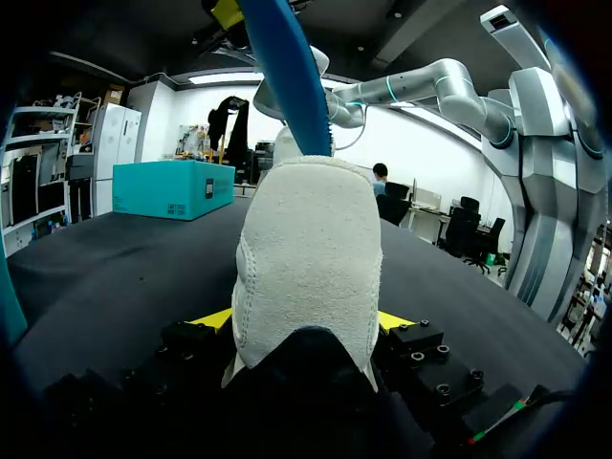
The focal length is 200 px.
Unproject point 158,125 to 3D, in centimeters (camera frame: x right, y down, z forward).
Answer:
(-252.1, -187.6, 242.9)

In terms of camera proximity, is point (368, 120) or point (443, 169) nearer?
point (368, 120)

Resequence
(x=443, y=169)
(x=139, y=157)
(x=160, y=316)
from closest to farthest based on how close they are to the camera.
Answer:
(x=160, y=316) → (x=139, y=157) → (x=443, y=169)

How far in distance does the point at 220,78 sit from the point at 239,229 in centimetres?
335.0

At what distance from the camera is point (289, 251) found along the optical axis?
69mm

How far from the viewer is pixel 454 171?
317.3 centimetres

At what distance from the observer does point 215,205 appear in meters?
0.56

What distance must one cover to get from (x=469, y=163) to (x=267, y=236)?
499.7 cm

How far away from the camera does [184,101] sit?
8.611 ft

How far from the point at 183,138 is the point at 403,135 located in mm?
3888

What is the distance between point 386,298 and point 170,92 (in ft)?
14.12

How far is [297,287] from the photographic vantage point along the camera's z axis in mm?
66

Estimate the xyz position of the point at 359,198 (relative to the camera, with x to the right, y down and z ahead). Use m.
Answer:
(0.021, -0.014, 0.075)

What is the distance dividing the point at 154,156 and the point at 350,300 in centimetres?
385.0

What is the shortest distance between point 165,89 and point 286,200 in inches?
163.47

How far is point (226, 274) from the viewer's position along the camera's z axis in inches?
8.63

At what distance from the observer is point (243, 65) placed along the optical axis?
2209 millimetres

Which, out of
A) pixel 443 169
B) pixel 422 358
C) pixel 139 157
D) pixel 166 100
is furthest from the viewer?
pixel 443 169

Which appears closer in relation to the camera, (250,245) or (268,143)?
(250,245)

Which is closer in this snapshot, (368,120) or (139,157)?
(139,157)

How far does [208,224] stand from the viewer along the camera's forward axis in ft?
1.35

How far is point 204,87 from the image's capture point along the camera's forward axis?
2599 mm

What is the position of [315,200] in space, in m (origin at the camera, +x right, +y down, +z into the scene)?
(0.004, -0.012, 0.073)
